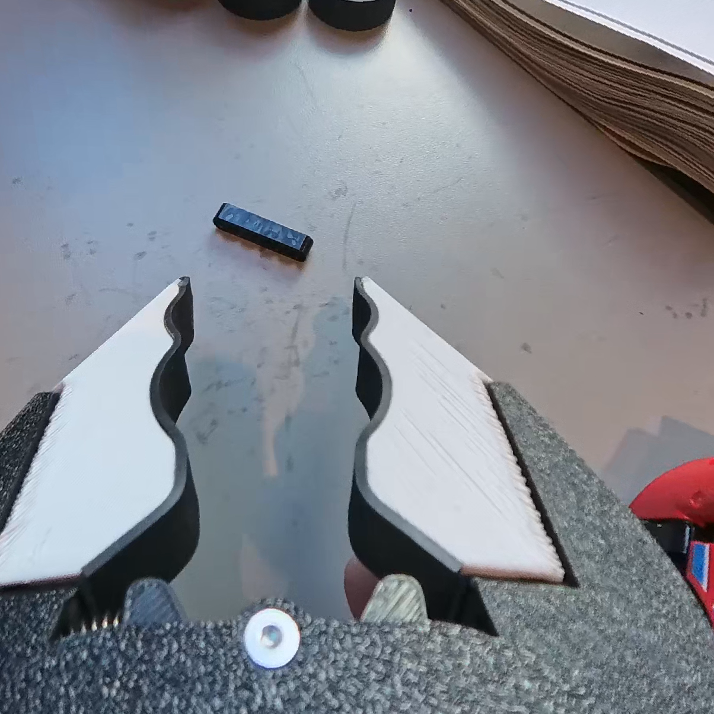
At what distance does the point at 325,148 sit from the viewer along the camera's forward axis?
20.2 centimetres

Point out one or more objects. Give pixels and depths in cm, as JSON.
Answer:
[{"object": "open instruction book", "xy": [630, 10], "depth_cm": 21.0}, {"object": "short black beam", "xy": [263, 232], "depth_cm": 17.5}]

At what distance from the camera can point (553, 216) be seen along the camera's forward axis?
21.0 cm

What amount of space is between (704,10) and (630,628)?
0.25m

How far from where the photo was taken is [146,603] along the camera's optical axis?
0.06m

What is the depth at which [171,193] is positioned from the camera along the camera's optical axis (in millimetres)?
181

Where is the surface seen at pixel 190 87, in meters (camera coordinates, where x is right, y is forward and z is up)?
(-0.077, 0.200, 0.122)

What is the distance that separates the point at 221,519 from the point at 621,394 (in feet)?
0.47

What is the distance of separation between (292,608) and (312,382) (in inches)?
2.72

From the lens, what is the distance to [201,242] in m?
0.18

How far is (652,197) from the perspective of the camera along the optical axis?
0.22 meters

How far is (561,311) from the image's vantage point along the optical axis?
0.640ft

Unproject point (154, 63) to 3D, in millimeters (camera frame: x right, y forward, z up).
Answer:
(-95, 201, 137)

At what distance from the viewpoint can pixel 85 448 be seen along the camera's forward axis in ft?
0.24

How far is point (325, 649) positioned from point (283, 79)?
22.6 cm

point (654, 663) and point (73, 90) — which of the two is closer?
point (654, 663)
